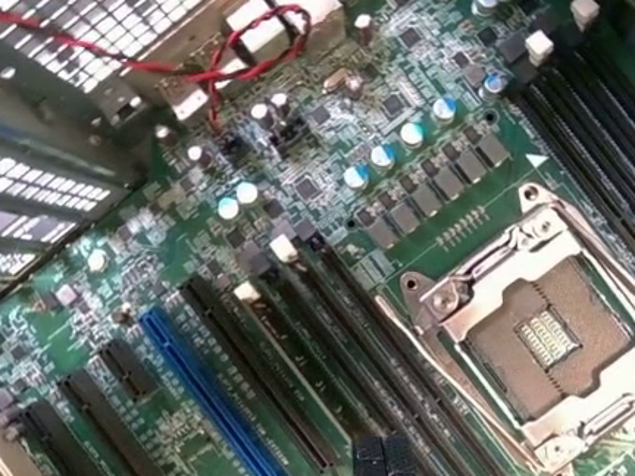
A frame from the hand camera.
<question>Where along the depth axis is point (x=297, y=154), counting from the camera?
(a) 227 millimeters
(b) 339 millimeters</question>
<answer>a</answer>
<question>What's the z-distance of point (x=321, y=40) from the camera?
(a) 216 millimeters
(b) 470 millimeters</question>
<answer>a</answer>
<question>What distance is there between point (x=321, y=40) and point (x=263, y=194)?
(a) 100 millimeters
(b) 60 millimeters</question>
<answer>b</answer>
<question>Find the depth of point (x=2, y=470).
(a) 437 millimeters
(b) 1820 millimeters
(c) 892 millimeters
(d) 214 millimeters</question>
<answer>d</answer>
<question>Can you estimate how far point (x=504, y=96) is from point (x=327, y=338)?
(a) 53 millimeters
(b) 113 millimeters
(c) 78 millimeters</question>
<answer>b</answer>
